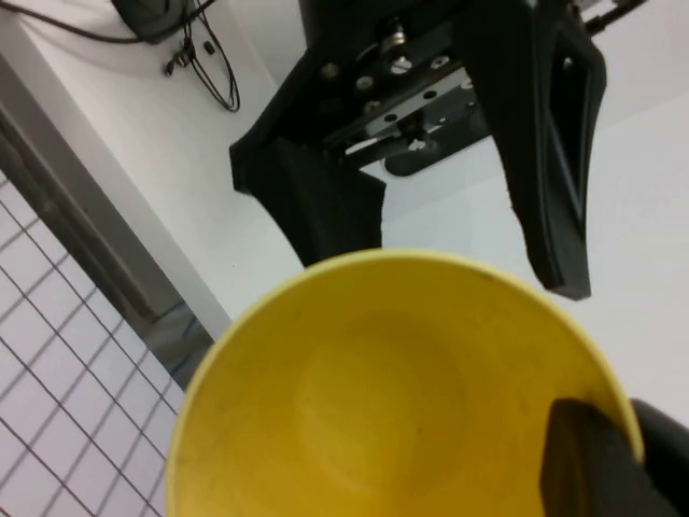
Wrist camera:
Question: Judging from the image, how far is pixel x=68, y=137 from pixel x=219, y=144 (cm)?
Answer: 23.1 cm

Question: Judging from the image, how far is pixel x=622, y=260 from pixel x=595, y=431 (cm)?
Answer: 92.8 cm

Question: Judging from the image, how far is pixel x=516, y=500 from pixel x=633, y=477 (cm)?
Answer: 5.9 cm

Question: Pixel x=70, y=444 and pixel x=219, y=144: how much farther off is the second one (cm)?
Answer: 28.2 cm

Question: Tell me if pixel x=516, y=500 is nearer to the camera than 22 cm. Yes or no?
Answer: Yes

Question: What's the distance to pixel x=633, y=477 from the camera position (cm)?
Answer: 8.6 cm

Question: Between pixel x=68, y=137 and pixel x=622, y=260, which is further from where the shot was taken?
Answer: Pixel x=622, y=260

